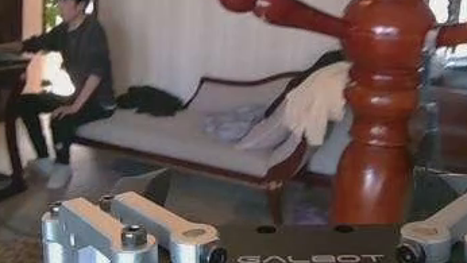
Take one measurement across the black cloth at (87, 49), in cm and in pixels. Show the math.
Physical size ≈ 35.7 cm
Endpoints: (69, 73), (103, 30)
Size in the image = √((103 − 69)² + (73 − 30)²) = 55 px
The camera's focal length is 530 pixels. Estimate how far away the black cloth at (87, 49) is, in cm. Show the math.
Distance = focal length × physical size / size in the image = 530 × 35.7 / 55 = 344.0 cm
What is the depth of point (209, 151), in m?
3.166
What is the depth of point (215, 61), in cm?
393.3
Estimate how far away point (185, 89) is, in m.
4.042
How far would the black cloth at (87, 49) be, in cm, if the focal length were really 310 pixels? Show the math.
Distance = focal length × physical size / size in the image = 310 × 35.7 / 55 = 201.2 cm
